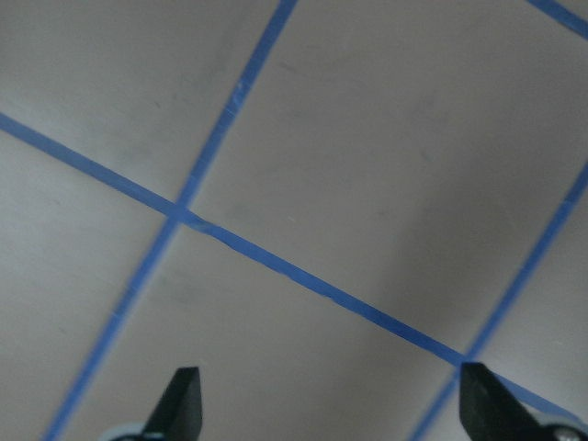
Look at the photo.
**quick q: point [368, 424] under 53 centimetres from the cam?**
Yes.

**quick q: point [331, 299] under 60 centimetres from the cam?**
Yes.

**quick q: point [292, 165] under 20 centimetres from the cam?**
No.

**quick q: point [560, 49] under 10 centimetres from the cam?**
No.

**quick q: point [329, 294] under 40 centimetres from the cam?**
Yes.

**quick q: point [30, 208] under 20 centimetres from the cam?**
No.

